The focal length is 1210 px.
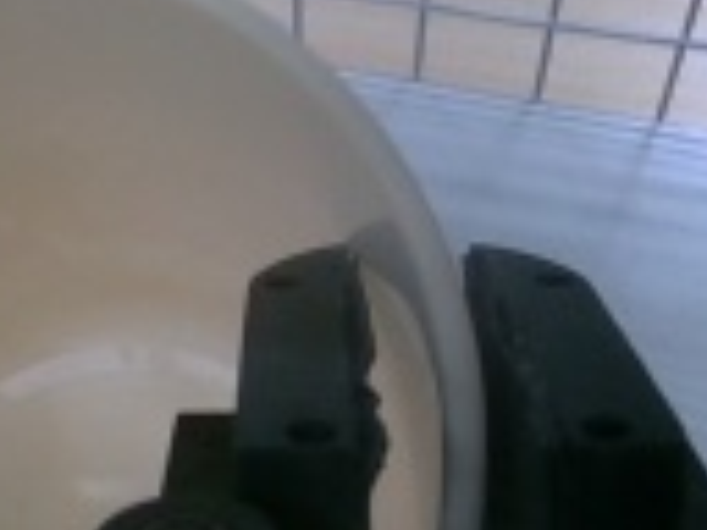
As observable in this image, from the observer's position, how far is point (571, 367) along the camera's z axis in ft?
0.284

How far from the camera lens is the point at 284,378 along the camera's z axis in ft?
0.282

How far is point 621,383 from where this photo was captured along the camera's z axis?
84 mm

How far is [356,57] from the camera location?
26.7cm

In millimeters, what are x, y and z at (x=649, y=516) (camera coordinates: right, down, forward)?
(19, 16, 77)

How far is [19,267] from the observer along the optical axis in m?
0.176

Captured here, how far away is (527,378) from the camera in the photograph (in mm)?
86

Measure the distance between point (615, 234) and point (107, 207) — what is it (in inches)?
3.87

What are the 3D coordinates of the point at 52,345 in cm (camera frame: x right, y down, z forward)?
(-4.6, 1.2, 18.1)

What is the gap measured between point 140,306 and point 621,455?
113 mm

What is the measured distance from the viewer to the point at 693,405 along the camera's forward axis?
200mm

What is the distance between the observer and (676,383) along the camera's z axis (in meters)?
0.202

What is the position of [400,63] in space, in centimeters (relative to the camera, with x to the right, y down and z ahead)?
(1.0, -4.4, 26.5)

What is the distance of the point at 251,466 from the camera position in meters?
0.077
